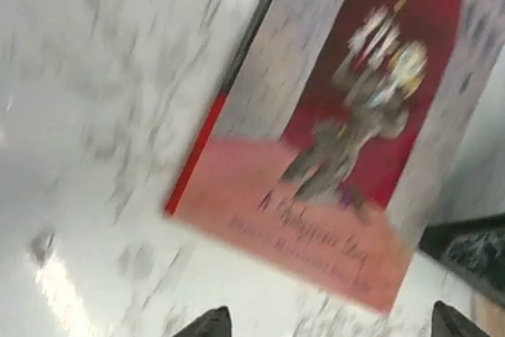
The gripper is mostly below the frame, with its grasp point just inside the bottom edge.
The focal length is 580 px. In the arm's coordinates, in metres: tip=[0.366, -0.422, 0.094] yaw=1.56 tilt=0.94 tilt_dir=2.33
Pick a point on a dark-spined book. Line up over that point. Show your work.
Dark-spined book: at (319, 160)
Spot straight below the gripper: (172, 257)
Offset right in the picture ≈ 0.067 m
Offset up in the picture ≈ 0.029 m
Picture right, in the arm's axes = (cos(yaw), sin(yaw)) = (cos(1.56), sin(1.56)) = (0.011, 1.000)
Picture up, in the arm's axes = (-sin(yaw), cos(yaw)) = (-1.000, 0.011)
Move = offset right * picture right + offset up * picture up = 0.067 * (0.011, 1.000) + 0.029 * (-1.000, 0.011) = (-0.028, 0.067) m
New position = tip + move = (0.366, -0.422) + (-0.028, 0.067) = (0.338, -0.355) m
Length of the move = sqrt((-0.028)^2 + 0.067^2) = 0.073 m
Lined up to begin with (within 0.02 m)? 0.073 >= 0.02, so no
